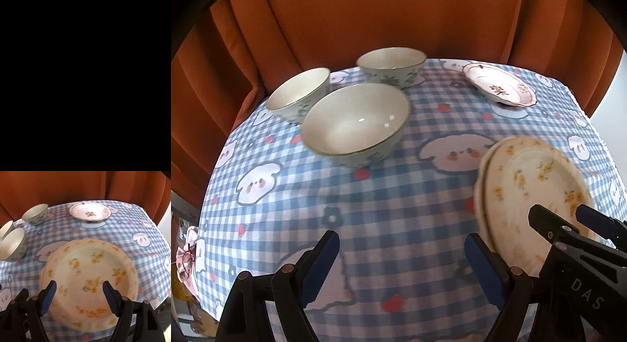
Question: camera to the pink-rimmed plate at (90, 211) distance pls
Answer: Somewhere near 337 millimeters.

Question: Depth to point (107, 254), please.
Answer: It's about 184 millimeters away.

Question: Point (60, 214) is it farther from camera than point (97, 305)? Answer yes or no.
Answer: Yes

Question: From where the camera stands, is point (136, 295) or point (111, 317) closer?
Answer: Going with point (111, 317).

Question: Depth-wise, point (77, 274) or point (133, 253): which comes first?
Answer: Point (77, 274) is in front.

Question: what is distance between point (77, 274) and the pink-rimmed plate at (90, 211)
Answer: Just about 298 millimeters.

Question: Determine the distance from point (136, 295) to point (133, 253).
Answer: The distance is about 144 millimeters.

